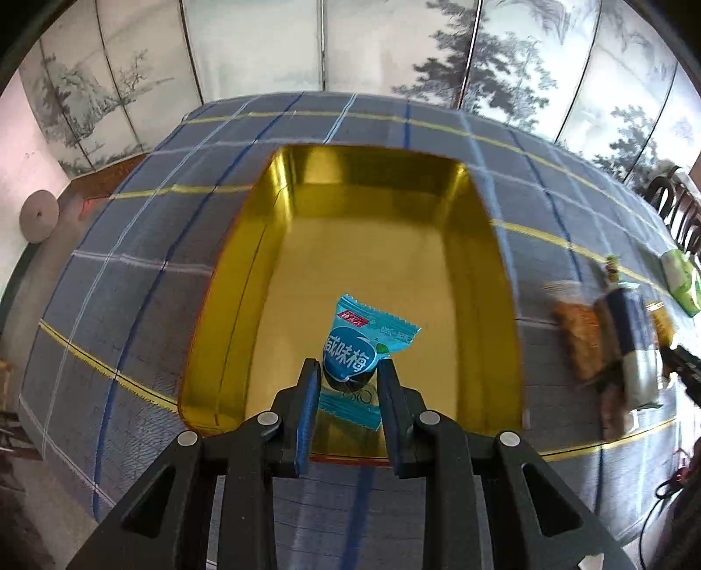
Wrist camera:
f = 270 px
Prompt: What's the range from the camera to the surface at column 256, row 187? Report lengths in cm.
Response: 18 centimeters

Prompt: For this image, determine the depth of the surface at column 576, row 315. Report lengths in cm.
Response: 17 centimeters

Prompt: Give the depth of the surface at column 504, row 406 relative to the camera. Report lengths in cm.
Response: 13 centimeters

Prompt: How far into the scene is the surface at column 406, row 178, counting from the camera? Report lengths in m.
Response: 0.24 meters

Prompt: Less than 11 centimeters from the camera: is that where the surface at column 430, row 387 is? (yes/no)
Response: no

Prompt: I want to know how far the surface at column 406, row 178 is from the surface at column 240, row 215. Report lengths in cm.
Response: 16 centimeters

